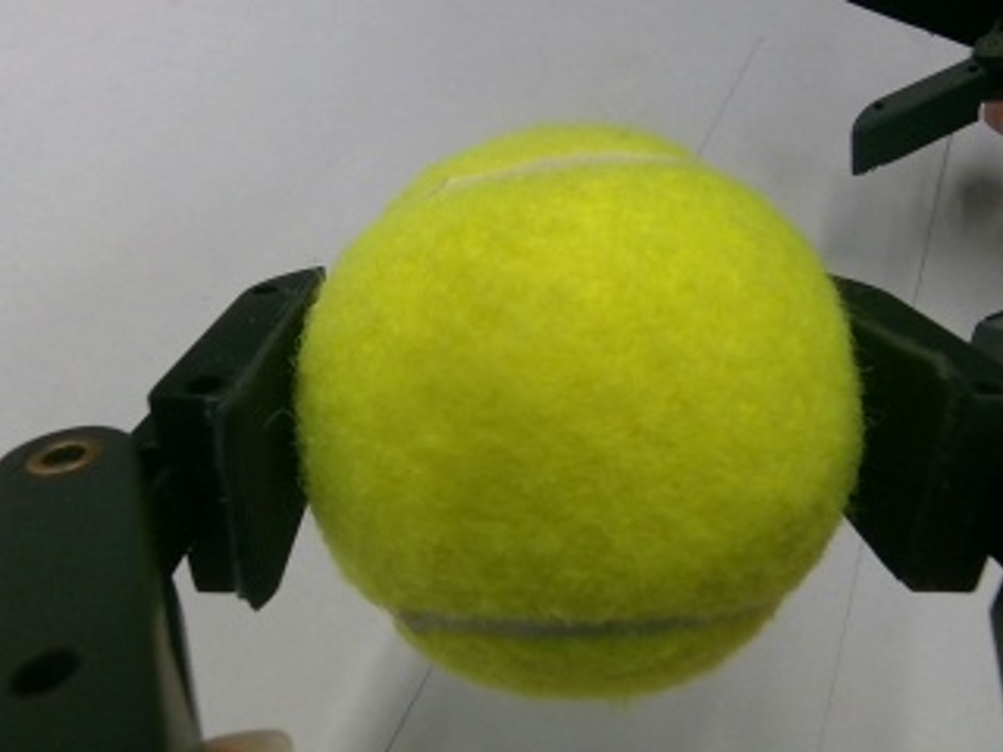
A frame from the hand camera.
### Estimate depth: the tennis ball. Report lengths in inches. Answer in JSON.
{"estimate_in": 3}

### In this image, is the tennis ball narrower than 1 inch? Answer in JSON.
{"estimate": false}

